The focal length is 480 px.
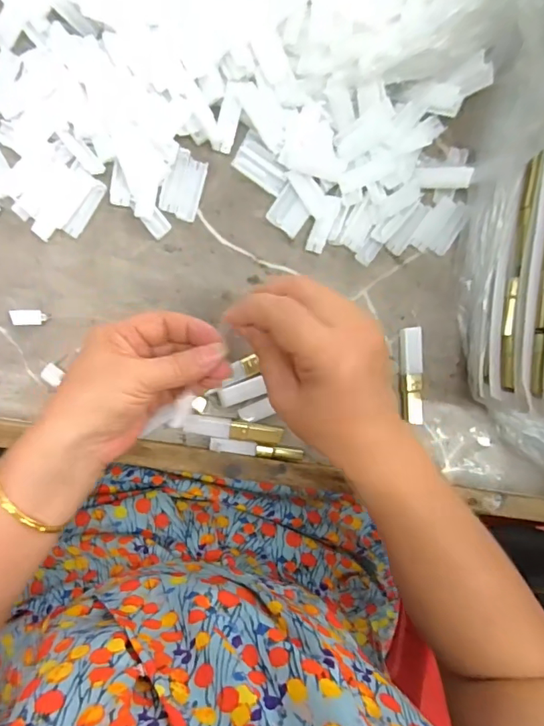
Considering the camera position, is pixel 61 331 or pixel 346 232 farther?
pixel 346 232

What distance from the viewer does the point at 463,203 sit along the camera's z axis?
0.427 m

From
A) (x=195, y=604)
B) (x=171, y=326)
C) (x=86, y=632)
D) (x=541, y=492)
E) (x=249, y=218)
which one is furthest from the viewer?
(x=541, y=492)

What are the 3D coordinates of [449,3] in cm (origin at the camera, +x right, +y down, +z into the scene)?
(9.9, -20.7, 36.4)

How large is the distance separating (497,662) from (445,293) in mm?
270

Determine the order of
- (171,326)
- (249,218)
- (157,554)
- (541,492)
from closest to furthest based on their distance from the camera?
(171,326), (157,554), (249,218), (541,492)

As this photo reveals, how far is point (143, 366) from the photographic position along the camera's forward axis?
0.277 meters

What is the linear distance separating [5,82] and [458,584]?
0.454 metres

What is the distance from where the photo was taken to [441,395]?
1.396 feet

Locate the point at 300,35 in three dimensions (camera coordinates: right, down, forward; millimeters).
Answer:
(12, -205, 373)

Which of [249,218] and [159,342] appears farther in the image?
[249,218]

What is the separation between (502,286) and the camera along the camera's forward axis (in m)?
0.402

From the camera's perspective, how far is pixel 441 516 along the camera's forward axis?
1.002ft

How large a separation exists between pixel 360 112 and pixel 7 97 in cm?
24.7

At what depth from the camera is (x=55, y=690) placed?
194 mm

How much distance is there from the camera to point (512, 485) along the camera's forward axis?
439mm

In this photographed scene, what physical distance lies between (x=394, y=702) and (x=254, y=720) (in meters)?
0.098

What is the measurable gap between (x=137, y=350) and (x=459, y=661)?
0.975 feet

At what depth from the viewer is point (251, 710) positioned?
19.3 cm

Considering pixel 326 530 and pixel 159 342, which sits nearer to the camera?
pixel 159 342

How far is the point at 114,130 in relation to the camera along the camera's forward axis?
0.358 meters

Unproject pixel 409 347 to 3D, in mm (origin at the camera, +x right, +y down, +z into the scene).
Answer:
(102, -5, 410)

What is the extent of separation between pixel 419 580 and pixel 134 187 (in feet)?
1.107
